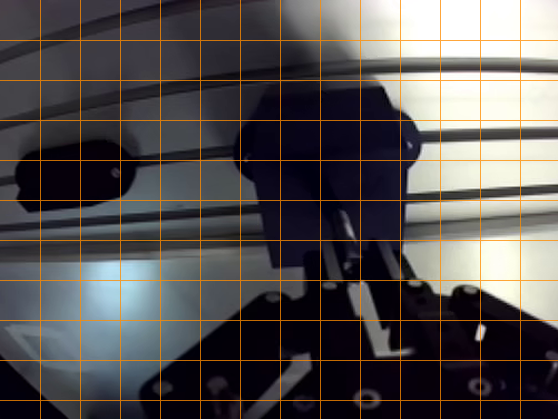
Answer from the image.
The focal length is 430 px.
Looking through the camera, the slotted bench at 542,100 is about 23.6 centimeters away.
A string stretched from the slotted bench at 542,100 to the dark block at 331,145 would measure 15.9 centimeters.
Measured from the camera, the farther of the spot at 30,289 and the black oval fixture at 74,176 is the spot at 30,289.
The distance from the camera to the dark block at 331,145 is 20.1 centimeters.
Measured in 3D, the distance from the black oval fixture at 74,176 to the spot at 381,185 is 20.7 centimeters.
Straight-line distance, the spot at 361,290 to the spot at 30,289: 32.0 centimeters.
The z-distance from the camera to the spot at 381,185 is 20.1 centimeters.
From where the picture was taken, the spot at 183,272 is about 34.2 centimeters away.
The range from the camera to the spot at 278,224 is 21.8 centimeters.
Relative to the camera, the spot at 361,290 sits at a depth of 35.3 centimeters.
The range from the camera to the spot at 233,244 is 32.5 centimeters.
